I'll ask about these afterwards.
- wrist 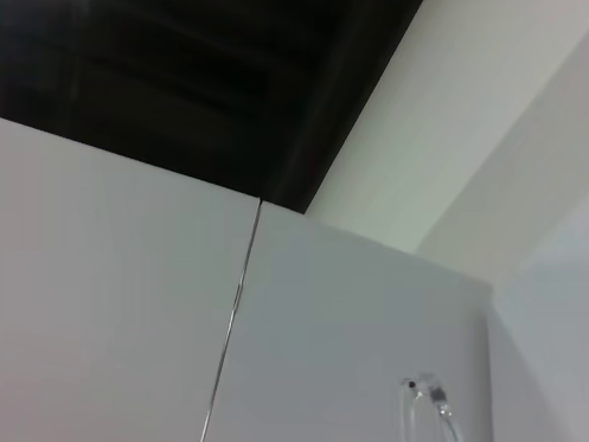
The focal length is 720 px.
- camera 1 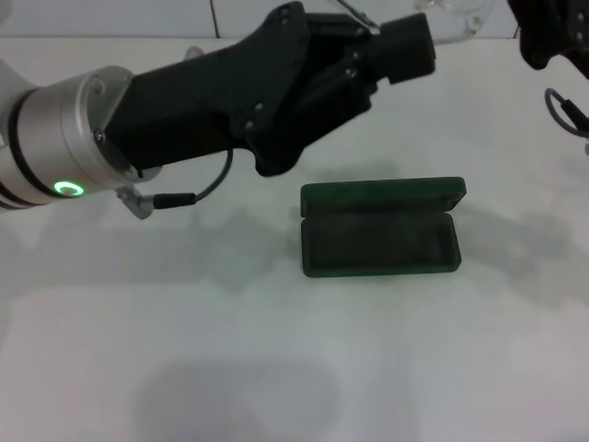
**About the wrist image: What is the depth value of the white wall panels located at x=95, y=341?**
About 34.2 inches from the camera.

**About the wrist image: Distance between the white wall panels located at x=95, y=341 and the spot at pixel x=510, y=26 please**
Straight line: 50.2 inches.

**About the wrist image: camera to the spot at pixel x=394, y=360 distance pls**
About 39.0 inches.

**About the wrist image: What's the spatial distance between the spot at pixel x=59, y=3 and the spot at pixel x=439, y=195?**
approx 91.8 inches

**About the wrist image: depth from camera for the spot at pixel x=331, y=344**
It's about 38.3 inches away.

